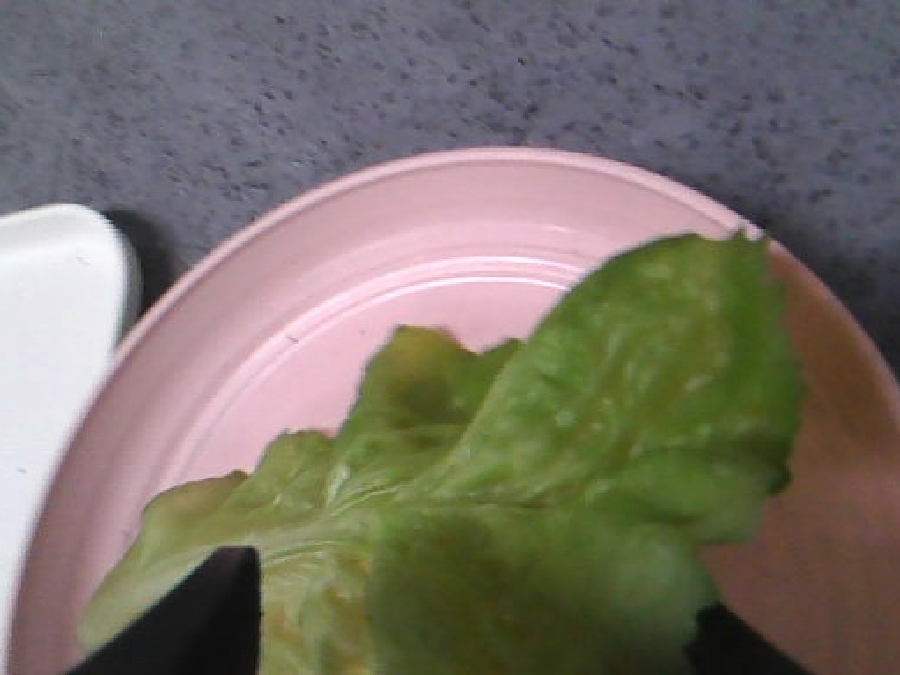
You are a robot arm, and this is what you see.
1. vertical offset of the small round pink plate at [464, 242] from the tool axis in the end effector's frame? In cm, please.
Up: 3.2cm.
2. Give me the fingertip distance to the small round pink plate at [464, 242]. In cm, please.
10.3cm.
